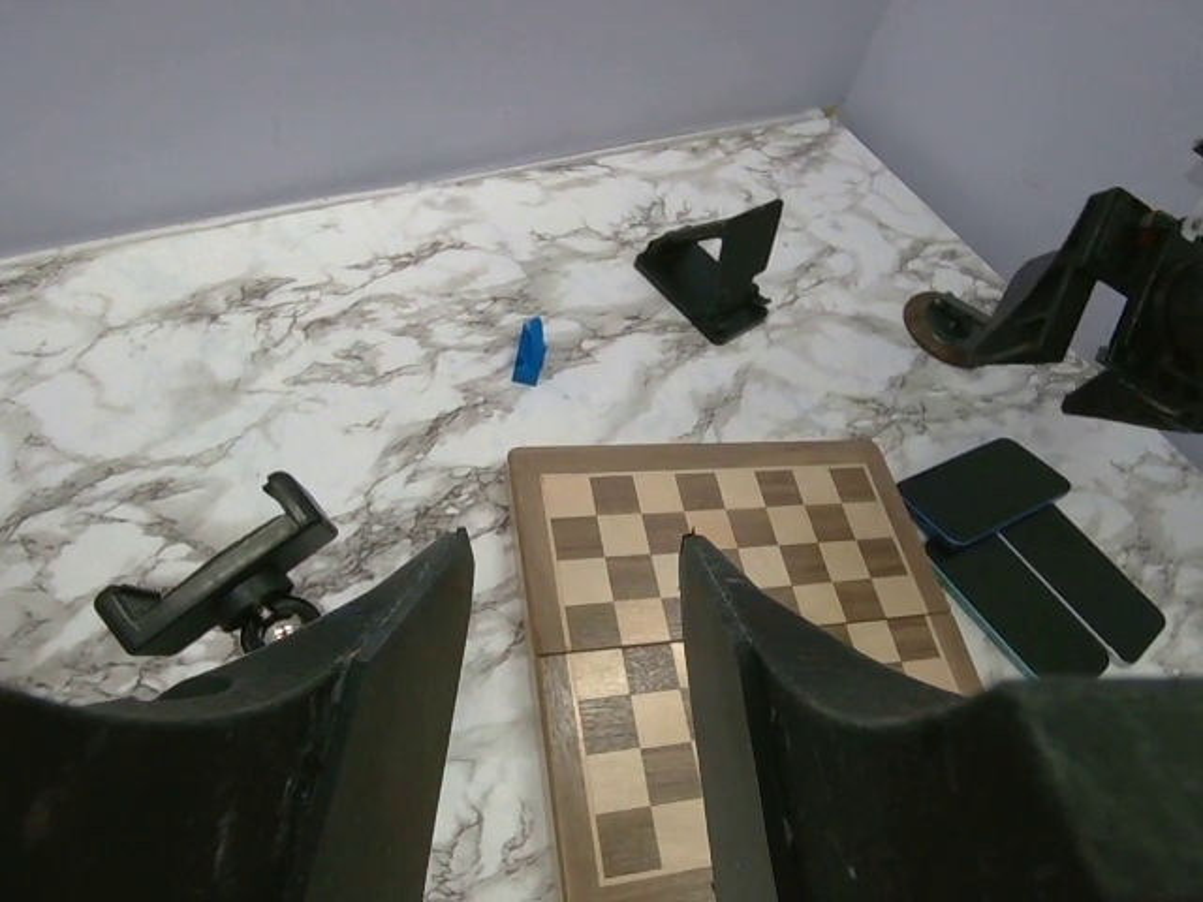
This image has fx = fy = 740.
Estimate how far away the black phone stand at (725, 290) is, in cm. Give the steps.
Actual size: about 9.5 cm
Endpoints: (706, 225), (738, 333)
Size in the image = sqrt((738 - 706)^2 + (333 - 225)^2) = 113 px
Depth = focal length * actual size / size in the image = 740 * 9.5 / 113 = 62.2 cm
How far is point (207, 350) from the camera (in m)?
0.513
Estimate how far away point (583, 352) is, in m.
0.591
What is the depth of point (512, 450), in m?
0.497
